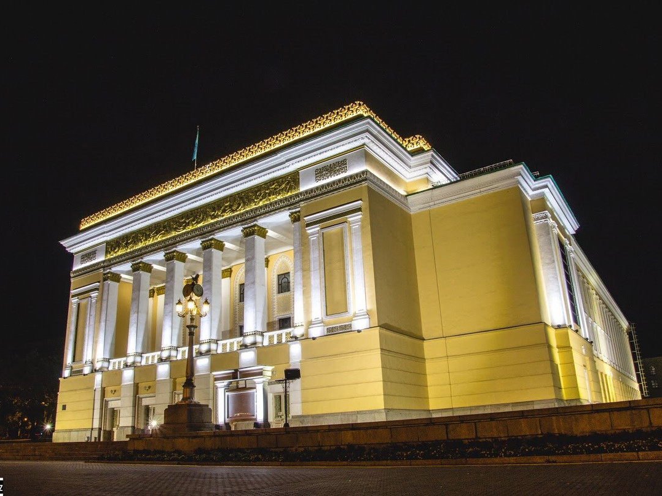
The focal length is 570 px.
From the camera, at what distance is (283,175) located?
2628cm

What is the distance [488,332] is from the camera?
2277 centimetres

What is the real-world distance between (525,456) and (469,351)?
12313mm

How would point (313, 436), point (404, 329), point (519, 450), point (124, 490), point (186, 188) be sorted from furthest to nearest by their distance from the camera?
point (186, 188) → point (404, 329) → point (313, 436) → point (519, 450) → point (124, 490)

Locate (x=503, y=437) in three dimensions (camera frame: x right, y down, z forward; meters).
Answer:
(3.56, 3.91, 11.70)

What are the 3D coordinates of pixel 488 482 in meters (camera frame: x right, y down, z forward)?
(2.28, 3.39, 8.18)

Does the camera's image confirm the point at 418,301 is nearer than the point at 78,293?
Yes

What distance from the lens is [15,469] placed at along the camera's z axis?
50.5 ft

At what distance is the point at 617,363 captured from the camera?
43137 millimetres

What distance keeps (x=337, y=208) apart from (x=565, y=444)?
47.8 ft

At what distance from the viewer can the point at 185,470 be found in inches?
512

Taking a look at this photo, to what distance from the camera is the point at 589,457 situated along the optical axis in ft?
33.4

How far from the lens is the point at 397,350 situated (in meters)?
22.2

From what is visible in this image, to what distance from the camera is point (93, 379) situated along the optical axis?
31.3 m

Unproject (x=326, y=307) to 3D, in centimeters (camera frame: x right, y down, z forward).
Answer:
(-18, 242, 2311)

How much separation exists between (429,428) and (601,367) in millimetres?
23335

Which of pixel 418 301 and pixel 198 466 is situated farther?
pixel 418 301

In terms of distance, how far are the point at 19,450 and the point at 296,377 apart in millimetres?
12739

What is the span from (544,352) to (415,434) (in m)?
10.6

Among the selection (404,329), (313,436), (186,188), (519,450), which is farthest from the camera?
(186,188)

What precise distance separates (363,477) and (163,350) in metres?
20.6

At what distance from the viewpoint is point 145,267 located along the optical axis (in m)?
31.5

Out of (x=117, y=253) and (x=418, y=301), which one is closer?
(x=418, y=301)
